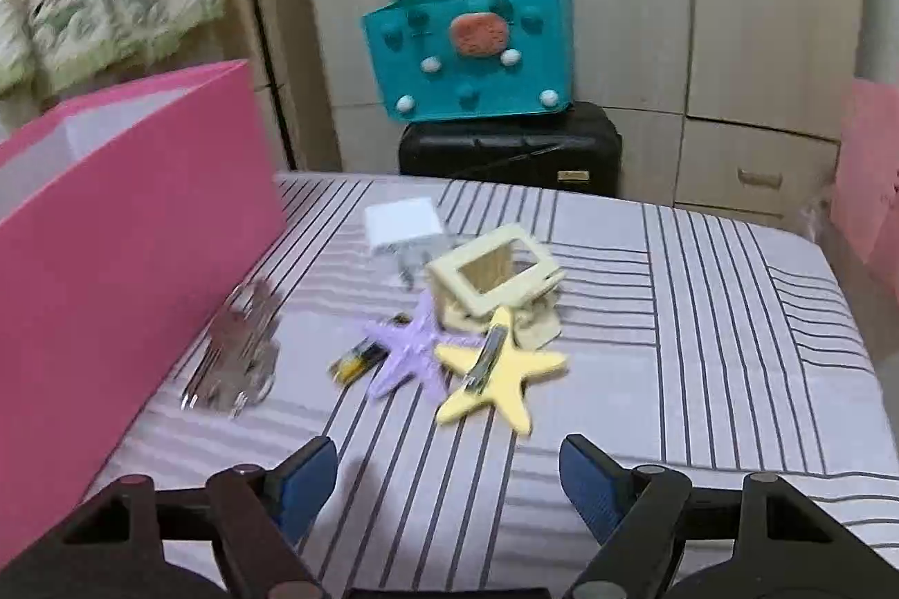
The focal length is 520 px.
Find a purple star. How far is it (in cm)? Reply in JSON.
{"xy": [409, 342], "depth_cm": 21.0}
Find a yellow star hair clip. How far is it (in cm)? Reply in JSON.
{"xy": [493, 371], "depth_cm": 20.0}
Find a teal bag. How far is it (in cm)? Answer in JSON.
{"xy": [482, 49], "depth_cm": 67.9}
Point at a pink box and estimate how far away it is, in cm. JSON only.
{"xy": [63, 271], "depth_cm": 15.7}
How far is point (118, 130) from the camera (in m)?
0.295
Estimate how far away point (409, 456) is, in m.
0.186
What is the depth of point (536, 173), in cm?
77.4
